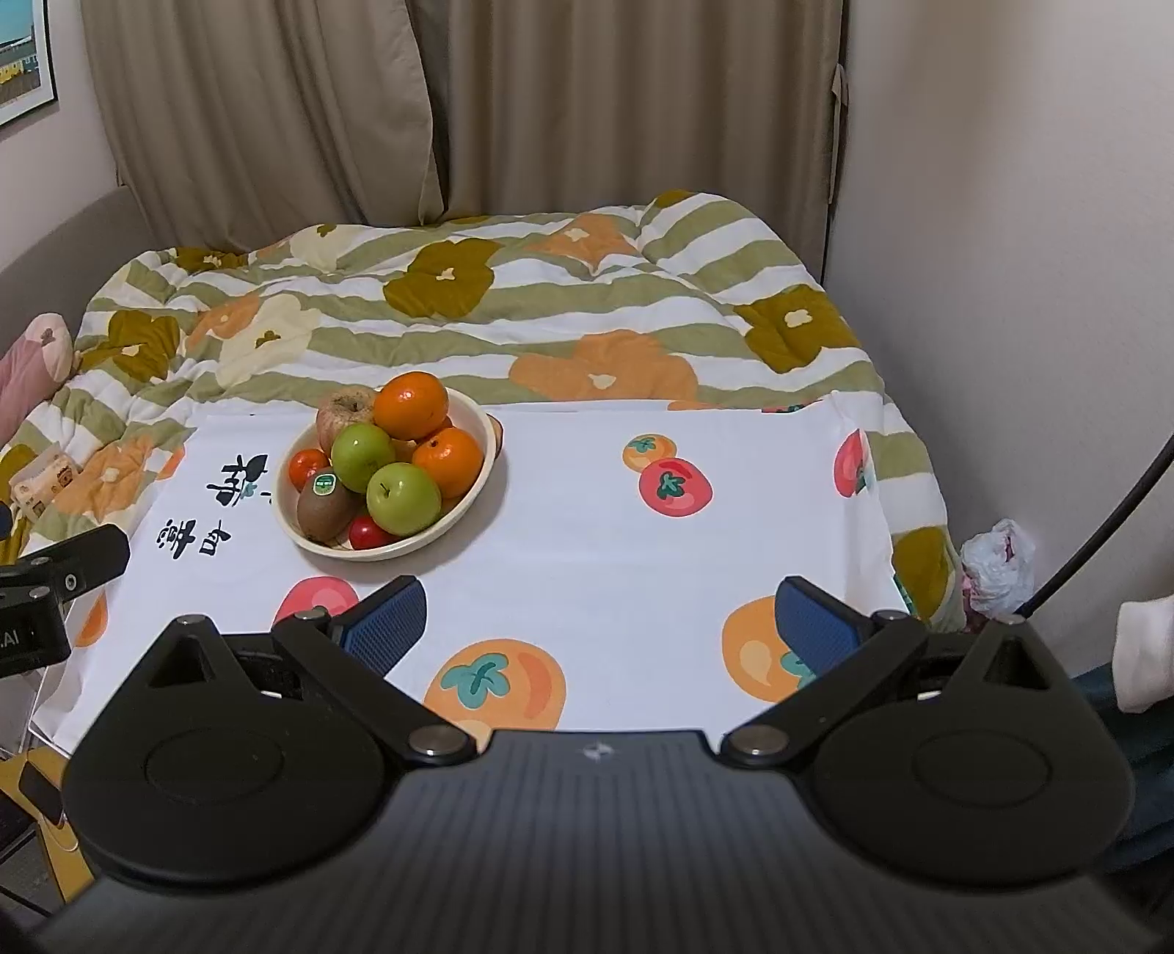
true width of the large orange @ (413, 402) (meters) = 0.058
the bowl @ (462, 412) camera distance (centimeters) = 47.3
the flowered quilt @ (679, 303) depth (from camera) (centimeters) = 90.2
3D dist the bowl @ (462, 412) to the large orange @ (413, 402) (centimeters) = 7.2
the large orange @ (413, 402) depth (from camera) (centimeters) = 40.4
